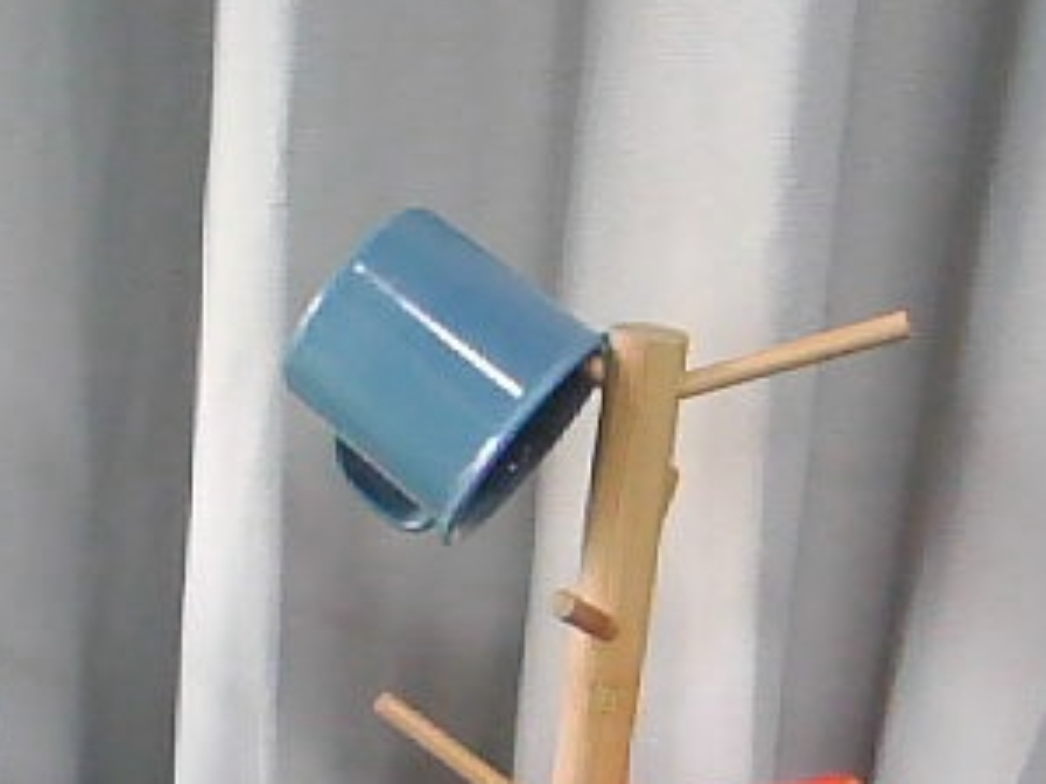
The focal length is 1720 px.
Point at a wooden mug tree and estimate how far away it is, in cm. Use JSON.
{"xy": [648, 383], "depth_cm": 45.9}
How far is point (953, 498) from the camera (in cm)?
57.6
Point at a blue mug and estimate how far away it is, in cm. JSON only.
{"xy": [439, 365], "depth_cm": 45.5}
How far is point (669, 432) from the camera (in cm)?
46.7
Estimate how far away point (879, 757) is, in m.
0.62
